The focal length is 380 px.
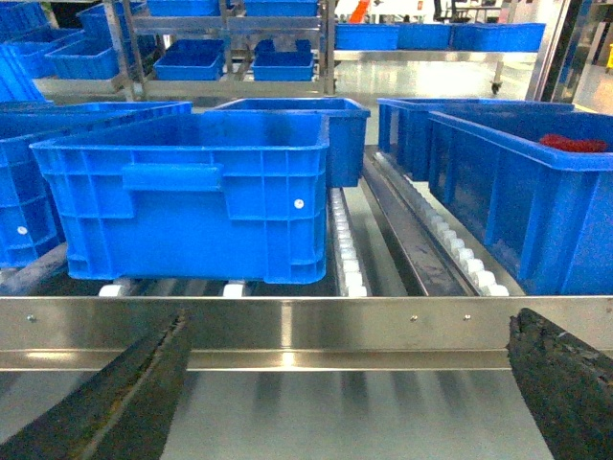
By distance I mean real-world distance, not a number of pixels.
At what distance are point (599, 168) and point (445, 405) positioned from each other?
0.52 m

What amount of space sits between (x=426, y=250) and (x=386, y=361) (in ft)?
0.55

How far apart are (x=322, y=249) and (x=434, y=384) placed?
0.47m

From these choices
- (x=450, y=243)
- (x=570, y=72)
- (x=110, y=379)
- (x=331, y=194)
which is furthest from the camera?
(x=570, y=72)

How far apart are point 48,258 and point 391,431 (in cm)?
59.9

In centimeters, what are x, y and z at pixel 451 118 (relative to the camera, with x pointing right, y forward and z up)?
(24.1, 66.2, 21.1)

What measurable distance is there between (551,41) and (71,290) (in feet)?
3.93

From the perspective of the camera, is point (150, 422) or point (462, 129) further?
point (462, 129)

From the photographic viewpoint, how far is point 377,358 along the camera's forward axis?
42.0 centimetres

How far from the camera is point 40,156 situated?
0.41m

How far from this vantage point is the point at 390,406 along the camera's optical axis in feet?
2.36

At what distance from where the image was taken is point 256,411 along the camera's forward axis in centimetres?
70.8

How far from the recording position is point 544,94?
1.04 m

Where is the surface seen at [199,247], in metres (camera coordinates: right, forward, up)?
(-0.130, 0.443, -0.009)

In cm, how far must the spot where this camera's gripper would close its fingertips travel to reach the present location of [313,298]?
29.6

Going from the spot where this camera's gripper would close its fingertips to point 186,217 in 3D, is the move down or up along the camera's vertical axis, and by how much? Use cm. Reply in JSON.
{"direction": "up", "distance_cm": 4.8}

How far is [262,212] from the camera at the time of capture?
41.7 cm

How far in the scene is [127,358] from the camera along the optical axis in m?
0.08

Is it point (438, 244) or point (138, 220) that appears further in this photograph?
point (438, 244)

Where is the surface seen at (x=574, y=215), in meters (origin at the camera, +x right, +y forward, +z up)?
(0.274, 0.399, 0.026)

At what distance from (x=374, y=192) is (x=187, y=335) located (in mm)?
742

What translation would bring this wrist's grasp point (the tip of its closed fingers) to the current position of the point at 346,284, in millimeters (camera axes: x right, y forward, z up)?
(33, 378, -32)

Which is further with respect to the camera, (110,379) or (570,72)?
(570,72)

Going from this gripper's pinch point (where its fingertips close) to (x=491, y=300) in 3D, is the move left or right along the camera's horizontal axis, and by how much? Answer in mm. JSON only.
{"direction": "right", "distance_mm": 178}

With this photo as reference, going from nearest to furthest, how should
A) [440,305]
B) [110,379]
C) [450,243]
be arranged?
[110,379]
[440,305]
[450,243]

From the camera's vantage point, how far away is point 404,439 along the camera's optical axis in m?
0.66

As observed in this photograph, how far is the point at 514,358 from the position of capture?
9.7 cm
